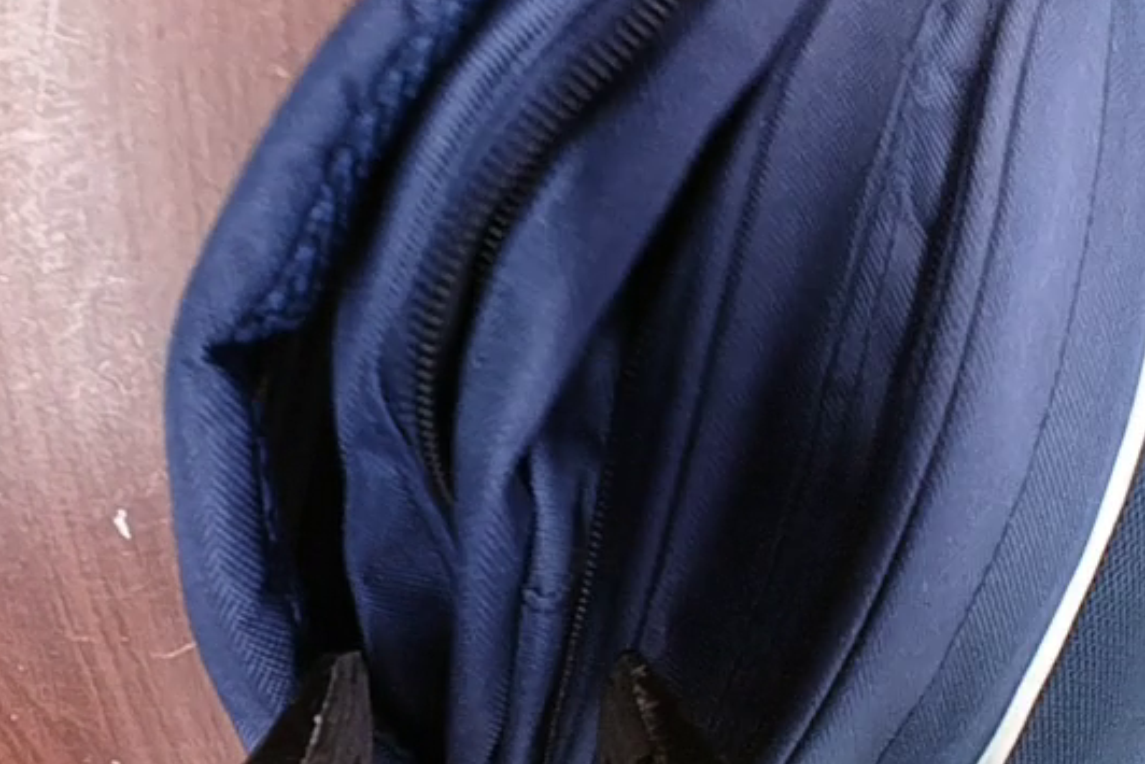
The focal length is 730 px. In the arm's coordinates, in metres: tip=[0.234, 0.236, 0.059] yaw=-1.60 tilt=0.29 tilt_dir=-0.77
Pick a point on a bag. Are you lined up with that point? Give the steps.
Bag: at (739, 321)
Going straight down, the gripper lands at: (479, 683)
Gap right in the picture: about 0.038 m
Gap up in the picture: about 0.049 m
Picture right, in the arm's axes = (cos(yaw), sin(yaw)) = (cos(-1.60), sin(-1.60)) = (-0.029, -1.000)
Picture up, in the arm's axes = (-sin(yaw), cos(yaw)) = (1.000, -0.029)
Move = gap right * picture right + gap up * picture up = 0.038 * (-0.029, -1.000) + 0.049 * (1.000, -0.029) = (0.048, -0.039) m
Goal = tip + move = (0.234, 0.236) + (0.048, -0.039) = (0.282, 0.197) m
Distance to move = sqrt(0.048^2 + (-0.039)^2) = 0.062 m
Lined up (within 0.02 m)? 0.062 >= 0.02, so no
